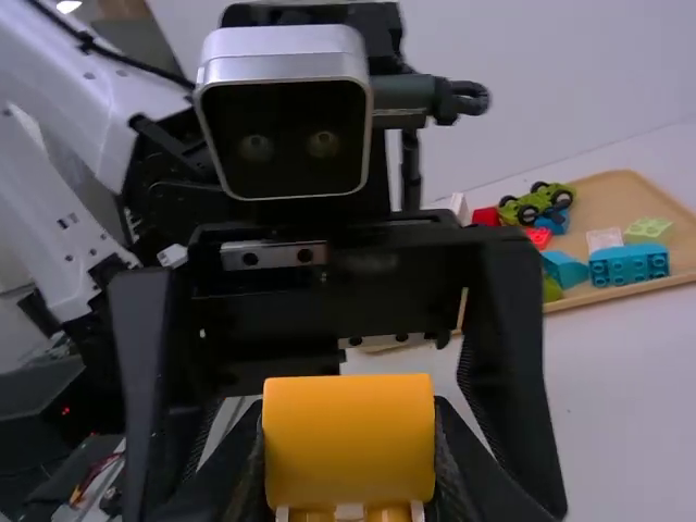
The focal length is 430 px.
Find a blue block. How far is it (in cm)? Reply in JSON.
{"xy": [630, 265], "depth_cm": 38.8}
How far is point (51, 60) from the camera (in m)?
0.226
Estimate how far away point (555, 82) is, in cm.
66.9
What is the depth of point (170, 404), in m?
0.111
